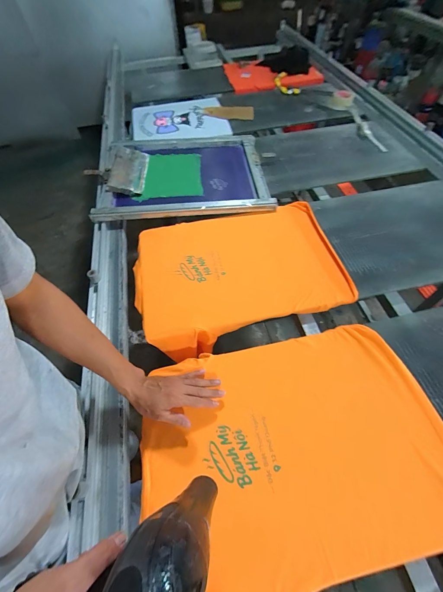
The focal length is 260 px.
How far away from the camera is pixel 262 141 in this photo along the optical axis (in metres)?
1.14

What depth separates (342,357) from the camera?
0.59 metres

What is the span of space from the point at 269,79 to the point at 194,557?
1.89 metres

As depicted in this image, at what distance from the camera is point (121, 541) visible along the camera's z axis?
11.35 inches

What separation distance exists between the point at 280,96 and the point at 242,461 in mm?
1594

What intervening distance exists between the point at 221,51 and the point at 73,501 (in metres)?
2.38

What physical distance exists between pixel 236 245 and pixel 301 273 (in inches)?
8.59

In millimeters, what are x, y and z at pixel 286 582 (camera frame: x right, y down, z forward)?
(100, 440, 400)

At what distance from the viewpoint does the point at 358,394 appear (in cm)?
54.9

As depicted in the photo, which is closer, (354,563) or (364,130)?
(354,563)

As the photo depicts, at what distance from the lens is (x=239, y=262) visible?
765 mm

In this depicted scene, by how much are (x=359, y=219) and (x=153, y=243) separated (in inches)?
26.05

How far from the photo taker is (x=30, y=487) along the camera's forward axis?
28.0cm

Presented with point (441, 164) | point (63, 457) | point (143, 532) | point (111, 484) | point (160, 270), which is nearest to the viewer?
point (143, 532)

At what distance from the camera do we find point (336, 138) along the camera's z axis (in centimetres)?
112.5

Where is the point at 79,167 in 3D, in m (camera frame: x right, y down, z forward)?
(-1.219, -1.107, 2.237)

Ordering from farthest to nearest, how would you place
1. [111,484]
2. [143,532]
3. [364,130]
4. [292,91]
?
[292,91], [364,130], [111,484], [143,532]

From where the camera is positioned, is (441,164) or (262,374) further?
(441,164)

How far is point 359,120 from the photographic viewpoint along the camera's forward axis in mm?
1143

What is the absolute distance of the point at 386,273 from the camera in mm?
717

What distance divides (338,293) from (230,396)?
0.37 metres

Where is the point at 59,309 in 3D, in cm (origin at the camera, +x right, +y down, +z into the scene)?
(-25.7, 2.2, 41.2)

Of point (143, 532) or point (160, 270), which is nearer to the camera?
point (143, 532)
